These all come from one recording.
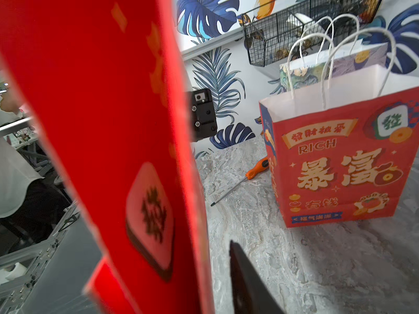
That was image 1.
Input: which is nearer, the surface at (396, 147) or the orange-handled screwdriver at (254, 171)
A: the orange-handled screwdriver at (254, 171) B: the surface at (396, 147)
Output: B
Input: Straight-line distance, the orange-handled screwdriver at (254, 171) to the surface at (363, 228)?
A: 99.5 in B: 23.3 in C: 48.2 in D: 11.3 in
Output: D
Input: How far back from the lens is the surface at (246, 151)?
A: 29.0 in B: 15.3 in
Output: A
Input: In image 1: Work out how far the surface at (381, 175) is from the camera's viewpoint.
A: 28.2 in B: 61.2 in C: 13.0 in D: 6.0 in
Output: C
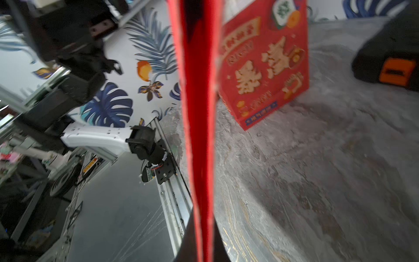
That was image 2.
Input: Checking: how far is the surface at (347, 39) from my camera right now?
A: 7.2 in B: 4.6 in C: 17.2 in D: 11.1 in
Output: C
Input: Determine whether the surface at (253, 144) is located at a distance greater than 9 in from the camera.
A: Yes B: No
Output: A
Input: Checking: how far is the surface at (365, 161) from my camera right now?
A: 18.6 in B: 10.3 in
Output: B
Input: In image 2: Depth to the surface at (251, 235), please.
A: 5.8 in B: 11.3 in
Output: B
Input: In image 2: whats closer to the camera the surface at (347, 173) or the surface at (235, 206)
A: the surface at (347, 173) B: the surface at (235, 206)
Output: A
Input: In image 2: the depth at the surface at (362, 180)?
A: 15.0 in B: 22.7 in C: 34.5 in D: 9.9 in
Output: D
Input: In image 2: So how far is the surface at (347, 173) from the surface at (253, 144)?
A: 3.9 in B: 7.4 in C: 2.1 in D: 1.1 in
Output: B
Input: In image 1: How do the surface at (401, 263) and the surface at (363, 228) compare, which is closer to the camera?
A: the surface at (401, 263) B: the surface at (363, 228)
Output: A
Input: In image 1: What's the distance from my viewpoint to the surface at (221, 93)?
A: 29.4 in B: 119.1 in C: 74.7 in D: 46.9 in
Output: A
